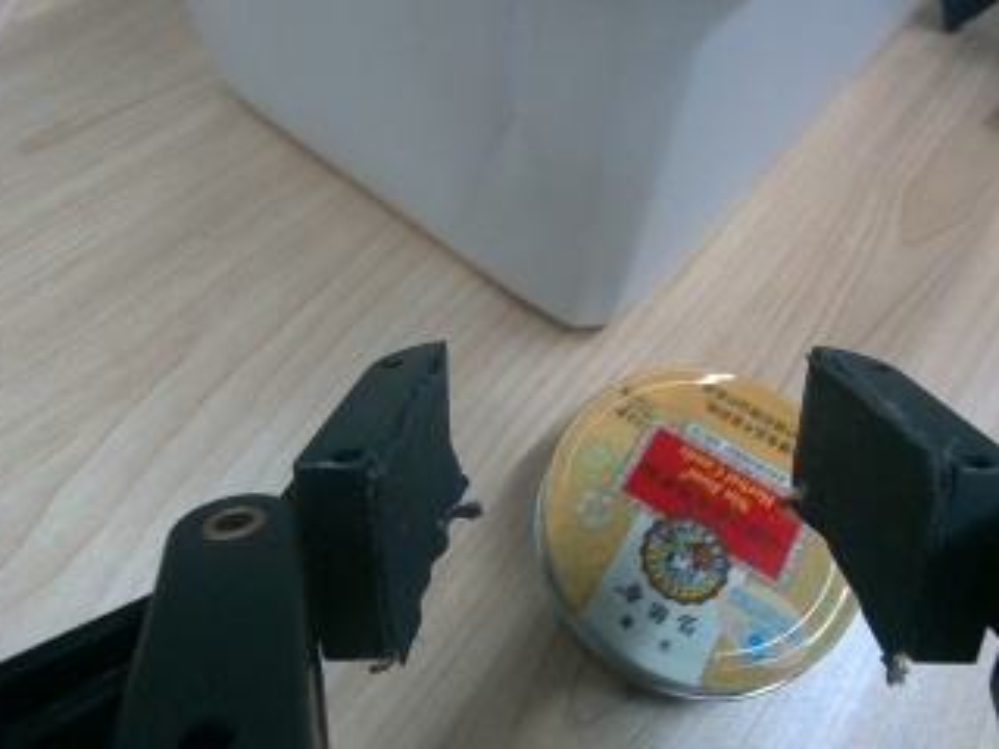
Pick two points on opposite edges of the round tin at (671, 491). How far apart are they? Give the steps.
True size ≈ 6.8 cm
Edges: (638, 380), (733, 696)
Apparent size = √((733 - 638)² + (696 - 380)²) = 330 px
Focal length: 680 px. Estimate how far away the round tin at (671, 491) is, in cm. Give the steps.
Depth = focal length × true size / apparent size = 680 × 6.8 / 330 = 14.0 cm
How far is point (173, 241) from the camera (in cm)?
19.1
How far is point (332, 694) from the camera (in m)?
0.140
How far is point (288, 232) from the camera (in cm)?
19.7
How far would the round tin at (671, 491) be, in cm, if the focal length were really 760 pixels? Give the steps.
Depth = focal length × true size / apparent size = 760 × 6.8 / 330 = 15.7 cm
